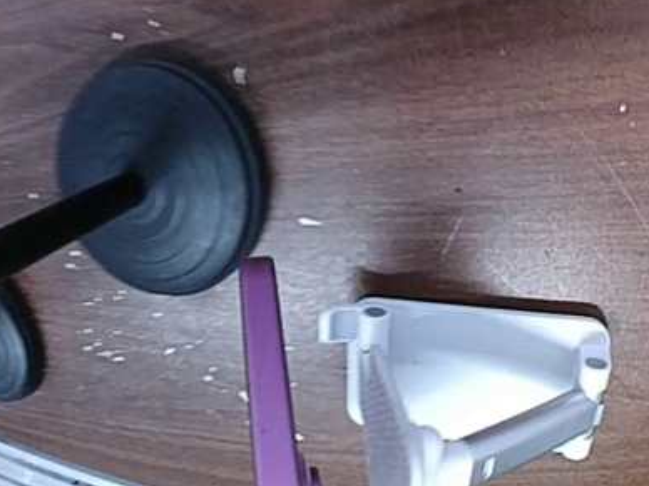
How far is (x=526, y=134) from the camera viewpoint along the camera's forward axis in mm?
198

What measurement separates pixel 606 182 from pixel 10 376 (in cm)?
35.2

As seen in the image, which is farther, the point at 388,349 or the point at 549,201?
the point at 388,349

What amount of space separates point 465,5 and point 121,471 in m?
0.339

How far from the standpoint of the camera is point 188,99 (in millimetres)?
219

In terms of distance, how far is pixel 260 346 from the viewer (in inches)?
4.11

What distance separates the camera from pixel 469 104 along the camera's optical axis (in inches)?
7.94

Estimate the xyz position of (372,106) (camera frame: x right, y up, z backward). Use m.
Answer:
(0.019, 0.052, -0.213)

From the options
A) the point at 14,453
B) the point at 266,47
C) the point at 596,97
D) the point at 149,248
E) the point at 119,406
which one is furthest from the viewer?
the point at 14,453

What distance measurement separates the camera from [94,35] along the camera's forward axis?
24.2cm

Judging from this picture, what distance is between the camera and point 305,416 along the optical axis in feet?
0.895

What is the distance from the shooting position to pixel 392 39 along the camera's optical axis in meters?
0.203

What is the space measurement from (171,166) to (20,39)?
0.126m

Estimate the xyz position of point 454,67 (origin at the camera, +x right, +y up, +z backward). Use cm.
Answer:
(4.8, 6.4, -19.9)

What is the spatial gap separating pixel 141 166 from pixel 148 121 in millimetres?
20

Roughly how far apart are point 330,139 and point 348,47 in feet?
0.122

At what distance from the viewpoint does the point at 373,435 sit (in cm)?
19.4

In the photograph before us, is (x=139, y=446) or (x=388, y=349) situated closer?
(x=388, y=349)

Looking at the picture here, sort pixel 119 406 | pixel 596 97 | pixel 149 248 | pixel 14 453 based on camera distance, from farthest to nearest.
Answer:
pixel 14 453
pixel 119 406
pixel 149 248
pixel 596 97

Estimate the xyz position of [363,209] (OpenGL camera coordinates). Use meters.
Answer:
(0.016, 0.013, -0.228)

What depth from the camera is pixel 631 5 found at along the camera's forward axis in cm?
17.0

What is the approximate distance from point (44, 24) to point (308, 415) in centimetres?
23.9

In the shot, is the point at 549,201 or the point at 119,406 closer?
the point at 549,201
